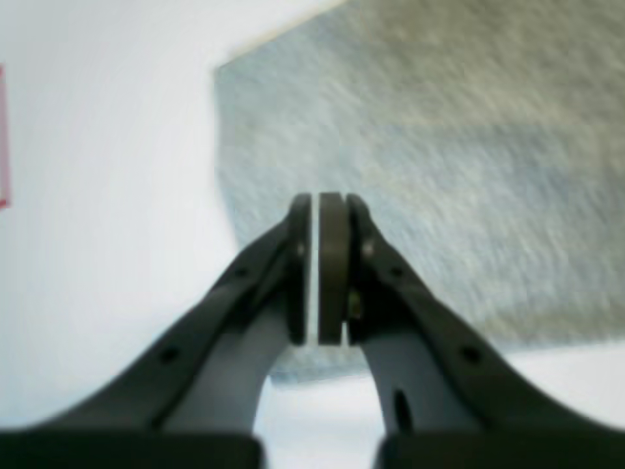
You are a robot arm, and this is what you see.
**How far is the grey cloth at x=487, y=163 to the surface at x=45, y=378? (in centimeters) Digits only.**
38.6

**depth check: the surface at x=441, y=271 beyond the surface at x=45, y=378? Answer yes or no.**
No.

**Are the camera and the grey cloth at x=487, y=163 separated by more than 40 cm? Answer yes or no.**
No.

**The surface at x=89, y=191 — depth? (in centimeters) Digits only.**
30.1

